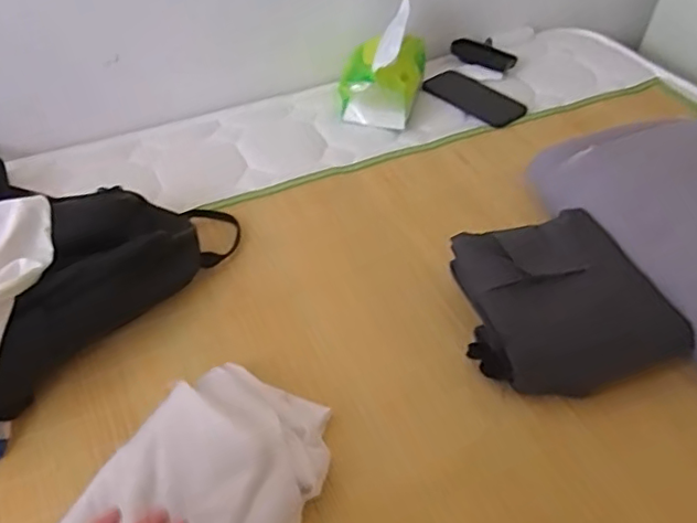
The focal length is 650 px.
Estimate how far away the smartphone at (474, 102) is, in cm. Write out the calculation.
Edges: (431, 77), (518, 120)
Actual size across the line of sight ≈ 15.1 cm
Size in the image = √((518 − 431)² + (120 − 77)²) = 97 px
Distance = focal length × actual size / size in the image = 650 × 15.1 / 97 = 101.2 cm
